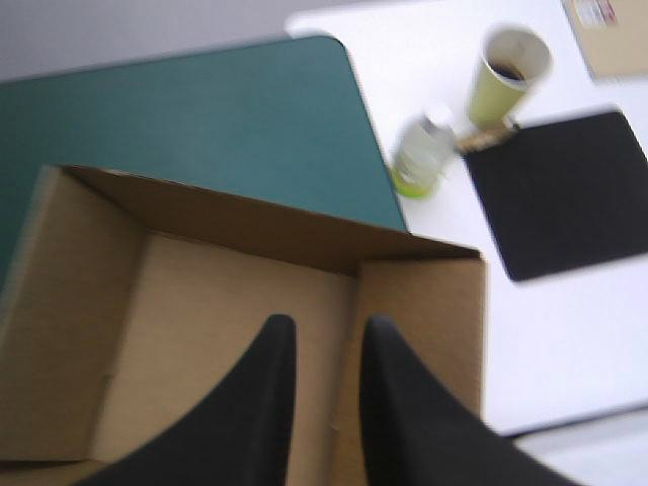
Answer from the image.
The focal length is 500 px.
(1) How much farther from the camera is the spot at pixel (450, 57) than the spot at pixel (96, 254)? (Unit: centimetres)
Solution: 35.3cm
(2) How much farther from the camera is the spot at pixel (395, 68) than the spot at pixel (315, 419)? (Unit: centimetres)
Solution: 33.1cm
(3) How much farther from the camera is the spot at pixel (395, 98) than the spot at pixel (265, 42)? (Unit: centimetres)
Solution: 20.3cm
